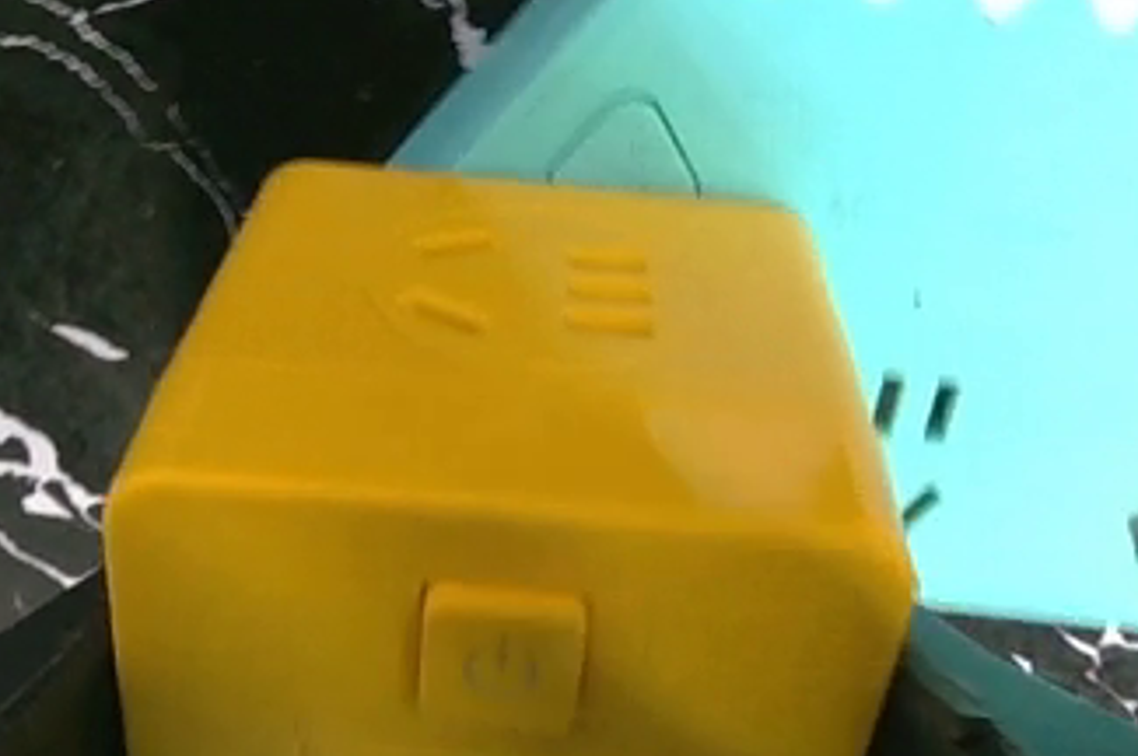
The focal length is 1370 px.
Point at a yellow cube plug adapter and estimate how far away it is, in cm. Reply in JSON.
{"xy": [512, 635], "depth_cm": 9.7}
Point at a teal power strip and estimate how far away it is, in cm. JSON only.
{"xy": [1083, 295], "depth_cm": 14.8}
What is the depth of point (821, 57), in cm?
13.7
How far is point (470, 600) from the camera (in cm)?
9.6
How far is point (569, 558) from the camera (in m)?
0.095
